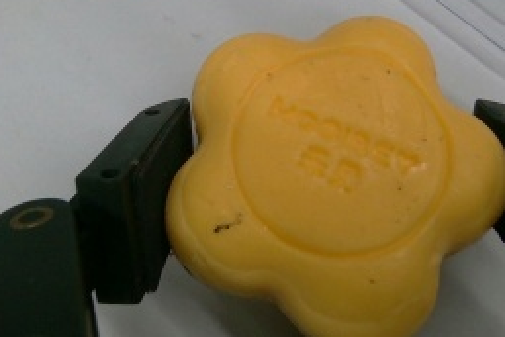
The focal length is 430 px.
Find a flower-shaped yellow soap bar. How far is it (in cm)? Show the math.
Location: (341, 183)
Opposite edges: (194, 95), (469, 241)
Size in the image = √((469 − 194)² + (241 − 95)²) = 311 px
Actual size ≈ 5.1 cm
Distance from the camera = focal length × actual size / size in the image = 430 × 5.1 / 311 = 7.1 cm
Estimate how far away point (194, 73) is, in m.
0.12
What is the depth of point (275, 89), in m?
0.08
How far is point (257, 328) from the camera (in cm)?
9.5
